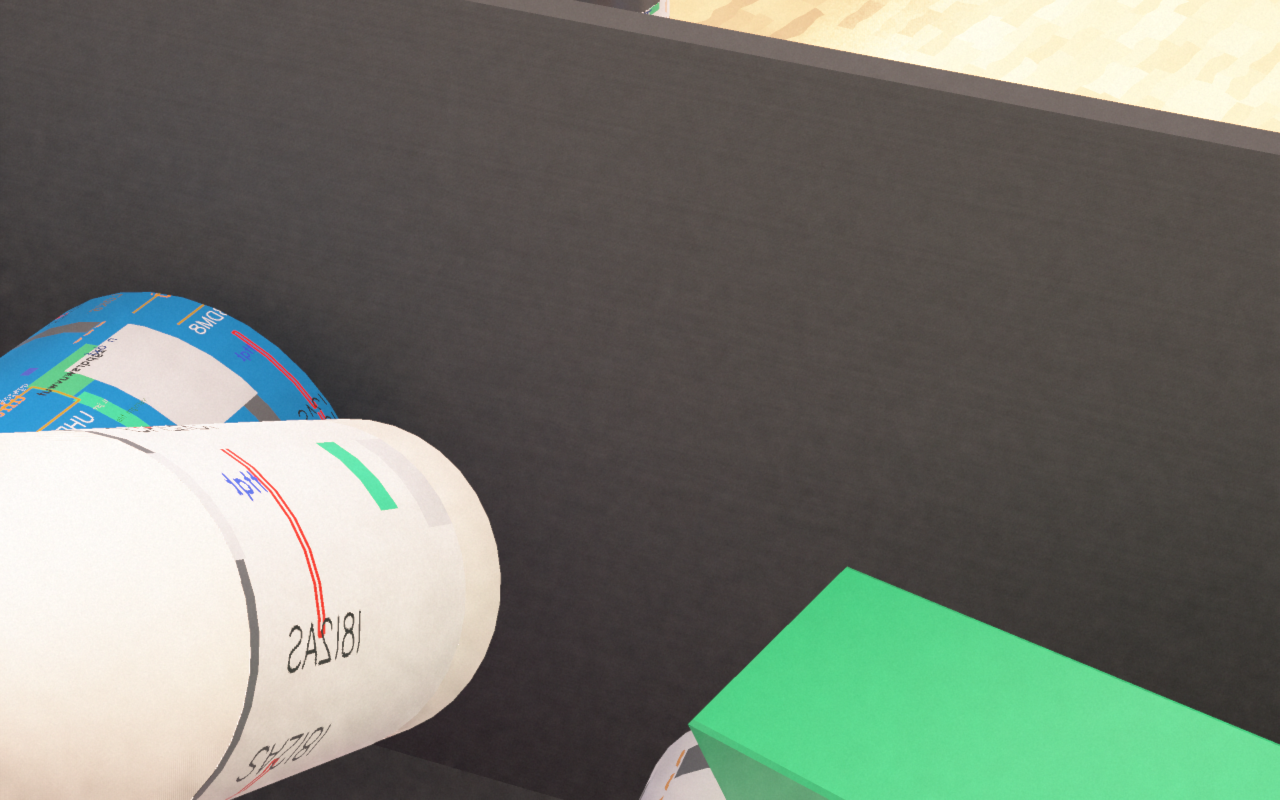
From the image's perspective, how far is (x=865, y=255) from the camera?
1.182ft

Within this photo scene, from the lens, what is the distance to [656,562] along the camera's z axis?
43.0 centimetres

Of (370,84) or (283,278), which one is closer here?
(370,84)

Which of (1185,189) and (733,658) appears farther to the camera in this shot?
(733,658)

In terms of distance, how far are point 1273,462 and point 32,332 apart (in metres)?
0.262

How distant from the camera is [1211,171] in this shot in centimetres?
32.6

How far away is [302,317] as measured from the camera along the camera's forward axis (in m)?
0.419

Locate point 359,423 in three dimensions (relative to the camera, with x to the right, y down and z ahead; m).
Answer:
(-0.046, 0.004, 0.339)

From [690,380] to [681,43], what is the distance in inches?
2.92

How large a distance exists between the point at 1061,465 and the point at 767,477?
0.059 m

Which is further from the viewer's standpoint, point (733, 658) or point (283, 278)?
point (733, 658)

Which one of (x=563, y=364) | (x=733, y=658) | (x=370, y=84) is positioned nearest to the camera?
(x=370, y=84)

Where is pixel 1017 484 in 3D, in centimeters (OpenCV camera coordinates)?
(7.0, 1.6, 38.2)

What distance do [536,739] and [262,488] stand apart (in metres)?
0.218

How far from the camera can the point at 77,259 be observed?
430mm

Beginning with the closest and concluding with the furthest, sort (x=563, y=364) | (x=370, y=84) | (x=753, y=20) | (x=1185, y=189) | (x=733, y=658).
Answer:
1. (x=1185, y=189)
2. (x=370, y=84)
3. (x=563, y=364)
4. (x=733, y=658)
5. (x=753, y=20)

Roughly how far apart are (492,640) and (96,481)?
224 mm

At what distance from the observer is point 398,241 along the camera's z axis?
396mm

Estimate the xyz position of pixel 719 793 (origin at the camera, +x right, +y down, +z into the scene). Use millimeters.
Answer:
(14, 67, 352)

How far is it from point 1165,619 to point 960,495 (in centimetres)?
4.6

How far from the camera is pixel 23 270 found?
439 millimetres

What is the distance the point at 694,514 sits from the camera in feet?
1.367

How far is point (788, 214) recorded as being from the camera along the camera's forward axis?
0.360 meters
